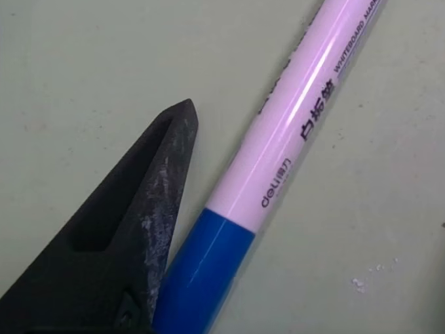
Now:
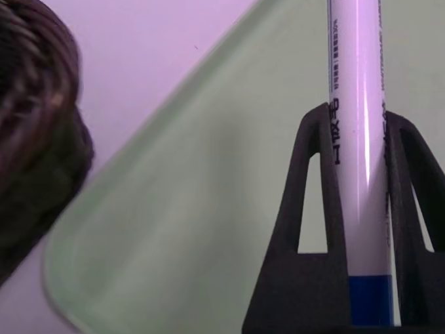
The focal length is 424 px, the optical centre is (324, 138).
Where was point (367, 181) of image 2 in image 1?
moved
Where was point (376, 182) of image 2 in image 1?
moved
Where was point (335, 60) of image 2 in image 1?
moved
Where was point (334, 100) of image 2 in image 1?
moved
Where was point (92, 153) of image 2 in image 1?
out of view
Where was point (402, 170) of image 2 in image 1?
on the gripper
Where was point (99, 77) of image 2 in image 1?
out of view
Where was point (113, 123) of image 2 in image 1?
out of view
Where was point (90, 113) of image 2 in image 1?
out of view
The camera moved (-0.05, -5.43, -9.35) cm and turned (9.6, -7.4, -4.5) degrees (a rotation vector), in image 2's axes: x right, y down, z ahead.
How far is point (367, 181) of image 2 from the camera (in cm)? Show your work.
In image 1: it moved, so can't triangulate
Depth ≈ 11.0 cm
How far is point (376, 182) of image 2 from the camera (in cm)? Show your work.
In image 1: it moved, so can't triangulate
Depth ≈ 11.0 cm
